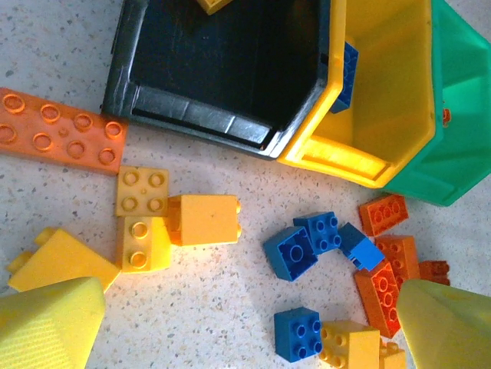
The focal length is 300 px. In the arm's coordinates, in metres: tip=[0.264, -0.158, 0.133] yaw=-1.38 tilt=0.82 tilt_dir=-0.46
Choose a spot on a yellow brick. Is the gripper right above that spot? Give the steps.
Yellow brick: pixel (143, 251)
Spot straight below the gripper: (159, 262)
Gap right in the image ≈ -0.011 m
Gap up in the image ≈ 0.006 m
Image right, in the arm's axes = (cos(yaw), sin(yaw)) = (cos(-1.38), sin(-1.38)) = (0.190, -0.982)
Image up, in the arm's axes = (-sin(yaw), cos(yaw)) = (0.982, 0.190)
Move = gap right × image right + gap up × image up = -0.011 × (0.190, -0.982) + 0.006 × (0.982, 0.190) = (0.004, 0.012) m
Goal = tip + move = (0.264, -0.158) + (0.004, 0.012) = (0.268, -0.146) m
Distance to move = √(0.004² + 0.012²) = 0.013 m
Lined up (within 0.02 m)? 0.013 < 0.02, so yes
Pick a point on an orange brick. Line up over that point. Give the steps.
Orange brick: pixel (41, 130)
Spot straight below the gripper: (159, 262)
Gap right in the image ≈ -0.065 m
Gap up in the image ≈ 0.071 m
Image right, in the arm's axes = (cos(yaw), sin(yaw)) = (cos(-1.38), sin(-1.38)) = (0.190, -0.982)
Image up, in the arm's axes = (-sin(yaw), cos(yaw)) = (0.982, 0.190)
Move = gap right × image right + gap up × image up = -0.065 × (0.190, -0.982) + 0.071 × (0.982, 0.190) = (0.057, 0.077) m
Goal = tip + move = (0.264, -0.158) + (0.057, 0.077) = (0.321, -0.081) m
Distance to move = √(0.057² + 0.077²) = 0.096 m
Lined up already (within 0.02 m)? 0.096 ≥ 0.02, so no
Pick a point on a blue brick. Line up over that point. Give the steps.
Blue brick: pixel (297, 326)
Spot straight below the gripper: (159, 262)
Gap right in the image ≈ 0.106 m
Gap up in the image ≈ -0.053 m
Image right, in the arm's axes = (cos(yaw), sin(yaw)) = (cos(-1.38), sin(-1.38)) = (0.190, -0.982)
Image up, in the arm's axes = (-sin(yaw), cos(yaw)) = (0.982, 0.190)
Move = gap right × image right + gap up × image up = 0.106 × (0.190, -0.982) + (-0.053) × (0.982, 0.190) = (-0.032, -0.114) m
Goal = tip + move = (0.264, -0.158) + (-0.032, -0.114) = (0.232, -0.272) m
Distance to move = √((-0.032)² + (-0.114)²) = 0.118 m
Lined up already (within 0.02 m)? 0.118 ≥ 0.02, so no
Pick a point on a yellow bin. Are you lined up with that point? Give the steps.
Yellow bin: pixel (364, 144)
Spot straight below the gripper: (159, 262)
Gap right in the image ≈ 0.196 m
Gap up in the image ≈ 0.102 m
Image right, in the arm's axes = (cos(yaw), sin(yaw)) = (cos(-1.38), sin(-1.38)) = (0.190, -0.982)
Image up, in the arm's axes = (-sin(yaw), cos(yaw)) = (0.982, 0.190)
Move = gap right × image right + gap up × image up = 0.196 × (0.190, -0.982) + 0.102 × (0.982, 0.190) = (0.137, -0.173) m
Goal = tip + move = (0.264, -0.158) + (0.137, -0.173) = (0.401, -0.331) m
Distance to move = √(0.137² + (-0.173)²) = 0.221 m
Lined up (within 0.02 m)? 0.221 ≥ 0.02, so no
